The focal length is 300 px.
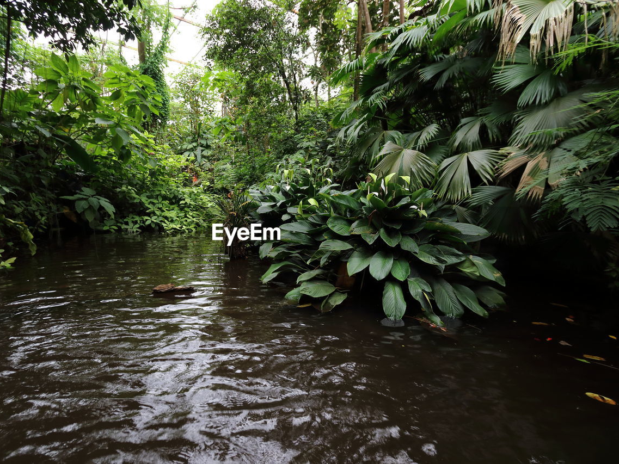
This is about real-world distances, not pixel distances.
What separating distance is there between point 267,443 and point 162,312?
146 centimetres

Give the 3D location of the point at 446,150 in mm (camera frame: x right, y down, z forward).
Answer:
(1399, -832, 3100)

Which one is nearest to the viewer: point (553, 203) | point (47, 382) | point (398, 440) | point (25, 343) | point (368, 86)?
point (398, 440)

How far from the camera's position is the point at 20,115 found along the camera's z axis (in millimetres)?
2955

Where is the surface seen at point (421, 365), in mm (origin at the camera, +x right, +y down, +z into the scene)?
(575, 690, 1556)

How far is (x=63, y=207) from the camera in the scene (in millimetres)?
5045

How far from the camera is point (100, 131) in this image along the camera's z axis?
362 cm

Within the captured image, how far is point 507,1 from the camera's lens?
256 centimetres

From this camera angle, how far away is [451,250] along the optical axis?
2.30 metres

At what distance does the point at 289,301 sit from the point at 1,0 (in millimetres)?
2707

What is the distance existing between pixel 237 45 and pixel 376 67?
4.48m

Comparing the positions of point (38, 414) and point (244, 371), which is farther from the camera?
point (244, 371)

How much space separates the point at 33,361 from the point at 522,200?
332 cm

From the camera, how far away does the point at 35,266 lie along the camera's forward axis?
10.8 feet

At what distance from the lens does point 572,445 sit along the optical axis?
1054mm

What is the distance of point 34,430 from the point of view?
3.25ft

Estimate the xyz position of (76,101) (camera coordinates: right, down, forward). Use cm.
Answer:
(-274, -153, 340)

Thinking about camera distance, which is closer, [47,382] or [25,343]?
[47,382]

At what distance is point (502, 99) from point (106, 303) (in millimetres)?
3802

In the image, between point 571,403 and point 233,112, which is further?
point 233,112

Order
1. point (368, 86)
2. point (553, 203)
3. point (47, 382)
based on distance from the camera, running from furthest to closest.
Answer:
point (368, 86)
point (553, 203)
point (47, 382)

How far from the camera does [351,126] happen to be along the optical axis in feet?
14.2

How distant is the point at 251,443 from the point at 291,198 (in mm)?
2939
